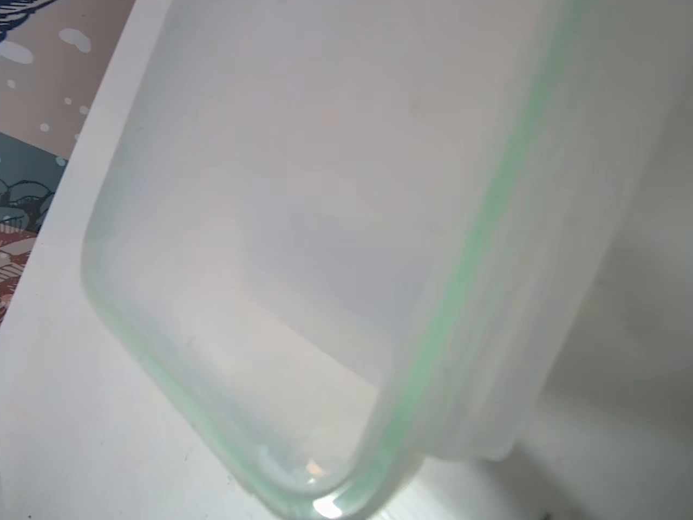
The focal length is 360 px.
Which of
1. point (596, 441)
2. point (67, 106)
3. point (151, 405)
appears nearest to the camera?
point (596, 441)

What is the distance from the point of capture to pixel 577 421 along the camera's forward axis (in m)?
0.109

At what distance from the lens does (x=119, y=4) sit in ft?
1.216

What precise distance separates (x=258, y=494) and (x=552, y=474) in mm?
114

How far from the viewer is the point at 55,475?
238 mm

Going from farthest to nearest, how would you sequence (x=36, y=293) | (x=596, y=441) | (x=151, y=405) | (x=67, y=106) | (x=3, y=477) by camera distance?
(x=67, y=106)
(x=36, y=293)
(x=3, y=477)
(x=151, y=405)
(x=596, y=441)

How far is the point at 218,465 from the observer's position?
0.549 ft

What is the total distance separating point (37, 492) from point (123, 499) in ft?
0.377

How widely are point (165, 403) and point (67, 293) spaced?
17.1cm

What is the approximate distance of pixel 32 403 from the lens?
28.3cm

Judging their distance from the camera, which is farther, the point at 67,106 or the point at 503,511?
the point at 67,106

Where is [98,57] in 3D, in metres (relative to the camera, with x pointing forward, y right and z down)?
(0.375, -0.264, -0.200)

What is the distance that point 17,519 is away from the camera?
252mm

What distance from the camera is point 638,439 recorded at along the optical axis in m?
0.102

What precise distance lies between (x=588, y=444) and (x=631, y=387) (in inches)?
0.74

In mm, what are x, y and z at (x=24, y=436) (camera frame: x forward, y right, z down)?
(276, -266, 136)

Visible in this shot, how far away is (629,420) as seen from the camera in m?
0.104

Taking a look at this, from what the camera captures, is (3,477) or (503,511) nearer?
(503,511)

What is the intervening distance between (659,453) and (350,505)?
0.084 metres

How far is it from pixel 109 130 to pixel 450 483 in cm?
35.4

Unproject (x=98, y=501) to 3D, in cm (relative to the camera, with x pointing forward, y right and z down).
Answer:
(20.7, -15.2, 13.8)

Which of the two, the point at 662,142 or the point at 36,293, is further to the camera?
the point at 36,293

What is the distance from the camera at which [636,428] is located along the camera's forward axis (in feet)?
0.337
